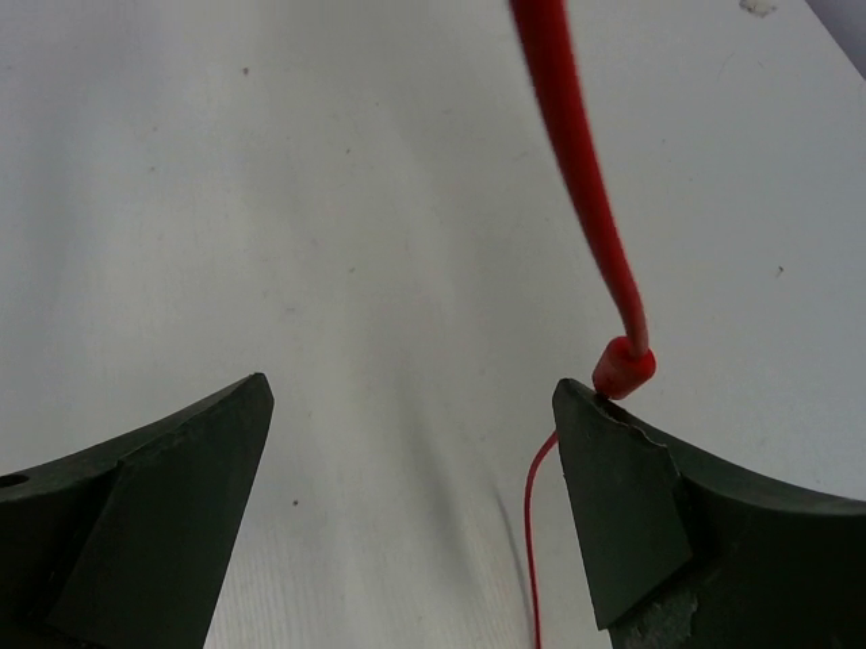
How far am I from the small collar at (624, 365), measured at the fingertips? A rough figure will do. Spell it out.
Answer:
Six centimetres
